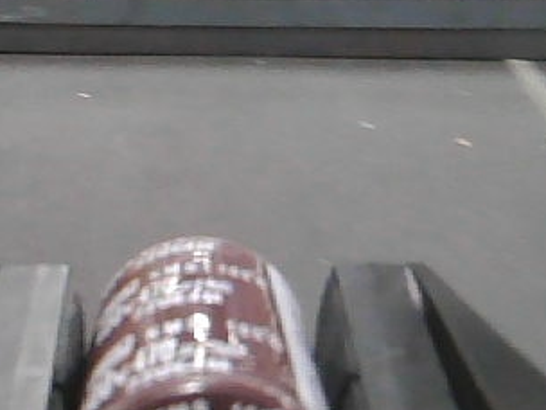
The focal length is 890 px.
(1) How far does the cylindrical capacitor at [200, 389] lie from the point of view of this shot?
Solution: 8.5 cm
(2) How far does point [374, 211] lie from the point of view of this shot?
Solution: 74.6 cm
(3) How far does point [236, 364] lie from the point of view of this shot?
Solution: 8.8 cm
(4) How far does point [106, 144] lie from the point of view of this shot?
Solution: 82.5 cm
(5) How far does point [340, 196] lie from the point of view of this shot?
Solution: 76.3 cm
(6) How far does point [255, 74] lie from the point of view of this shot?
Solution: 96.0 cm
